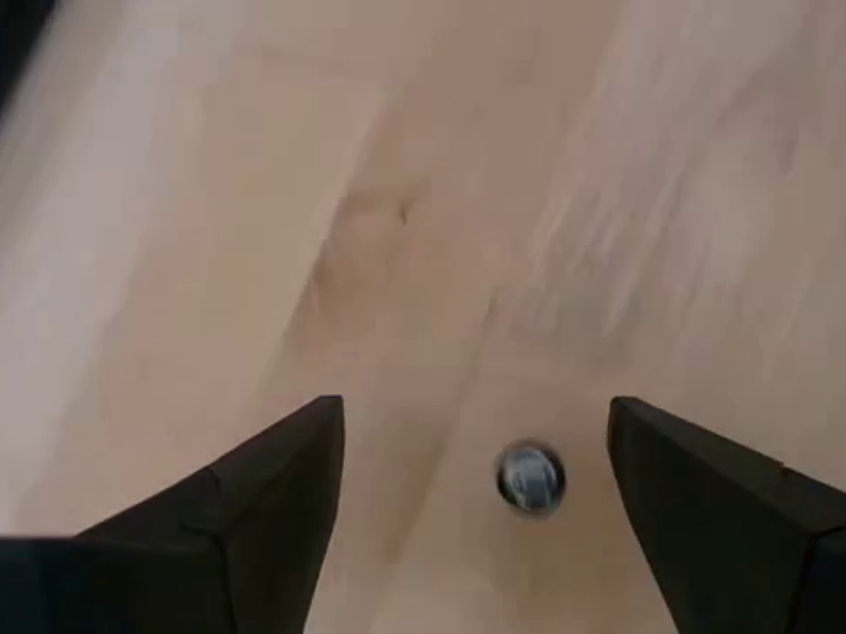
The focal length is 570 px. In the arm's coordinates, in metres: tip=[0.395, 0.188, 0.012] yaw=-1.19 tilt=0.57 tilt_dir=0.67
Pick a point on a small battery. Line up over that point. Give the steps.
Small battery: pixel (529, 476)
Where the gripper would land: (497, 424)
Gap right in the picture ≈ 0.008 m
Gap up in the picture ≈ -0.009 m
Picture right, in the arm's axes = (cos(yaw), sin(yaw)) = (cos(-1.19), sin(-1.19)) = (0.372, -0.928)
Picture up, in the arm's axes = (-sin(yaw), cos(yaw)) = (0.928, 0.372)
Move = gap right × picture right + gap up × picture up = 0.008 × (0.372, -0.928) + (-0.009) × (0.928, 0.372) = (-0.005, -0.011) m
Goal = tip + move = (0.395, 0.188) + (-0.005, -0.011) = (0.390, 0.177) m
Distance to move = √((-0.005)² + (-0.011)²) = 0.012 m
Lined up before the move (within 0.02 m)? 0.012 < 0.02, so yes
